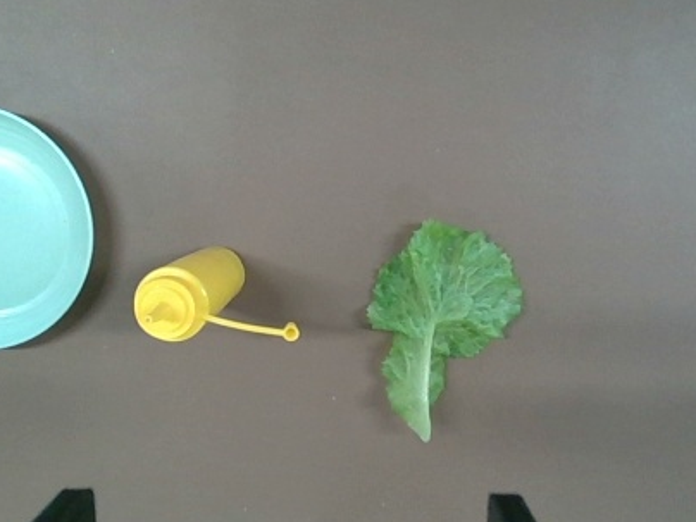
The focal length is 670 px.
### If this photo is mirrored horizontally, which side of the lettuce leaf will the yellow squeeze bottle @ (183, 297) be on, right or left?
Right

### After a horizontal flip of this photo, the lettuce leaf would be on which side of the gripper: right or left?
Left

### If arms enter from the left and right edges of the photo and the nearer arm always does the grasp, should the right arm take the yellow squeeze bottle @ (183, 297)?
No

